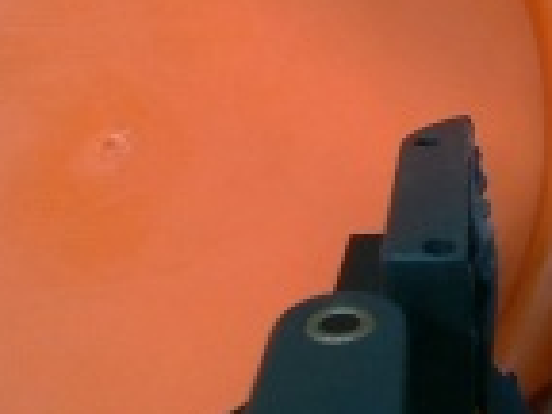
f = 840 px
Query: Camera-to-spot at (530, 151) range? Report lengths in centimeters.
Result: 10.0
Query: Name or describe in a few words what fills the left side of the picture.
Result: smooth orange plastic surface
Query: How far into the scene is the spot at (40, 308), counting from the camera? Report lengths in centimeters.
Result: 11.4
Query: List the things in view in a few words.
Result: dark gripper finger, round orange plastic surface
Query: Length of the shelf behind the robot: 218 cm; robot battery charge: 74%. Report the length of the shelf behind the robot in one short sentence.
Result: The shelf behind the robot is 218 cm long.
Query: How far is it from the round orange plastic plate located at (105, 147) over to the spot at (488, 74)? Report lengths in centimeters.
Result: 5.5
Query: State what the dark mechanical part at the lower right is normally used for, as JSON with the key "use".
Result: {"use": "gripping and holding objects"}
